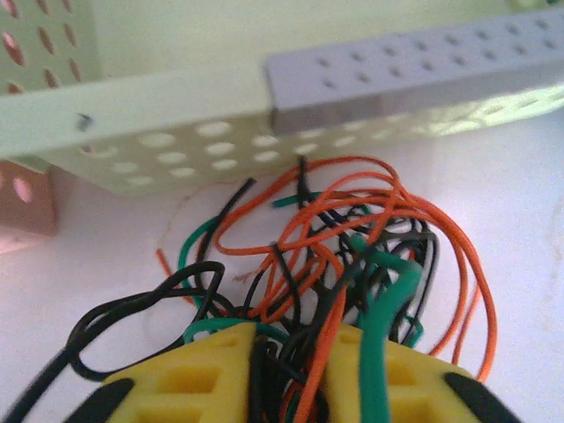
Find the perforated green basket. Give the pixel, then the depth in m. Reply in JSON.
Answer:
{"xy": [168, 115], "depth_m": 0.057}

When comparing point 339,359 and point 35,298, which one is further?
point 35,298

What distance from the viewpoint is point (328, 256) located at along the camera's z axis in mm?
112

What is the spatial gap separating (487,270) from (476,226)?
0.71 inches

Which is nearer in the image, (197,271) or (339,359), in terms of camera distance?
(339,359)

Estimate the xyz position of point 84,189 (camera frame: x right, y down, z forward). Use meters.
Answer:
(-0.078, -0.008, 0.135)

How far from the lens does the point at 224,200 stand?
138 millimetres

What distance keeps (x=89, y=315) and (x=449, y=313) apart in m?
0.135

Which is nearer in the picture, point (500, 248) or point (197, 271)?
point (197, 271)

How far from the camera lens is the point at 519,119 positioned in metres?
0.154

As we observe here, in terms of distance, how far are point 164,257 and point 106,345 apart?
0.037m

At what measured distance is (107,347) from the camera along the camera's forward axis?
0.124 metres

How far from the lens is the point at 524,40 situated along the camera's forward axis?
0.063 m

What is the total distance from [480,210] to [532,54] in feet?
0.310

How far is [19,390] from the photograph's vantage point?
11.9 centimetres

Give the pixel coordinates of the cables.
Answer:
(352, 229)

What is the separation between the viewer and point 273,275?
0.126 m

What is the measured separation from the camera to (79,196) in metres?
0.134

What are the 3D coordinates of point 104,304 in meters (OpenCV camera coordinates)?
(-0.065, 0.034, 0.125)
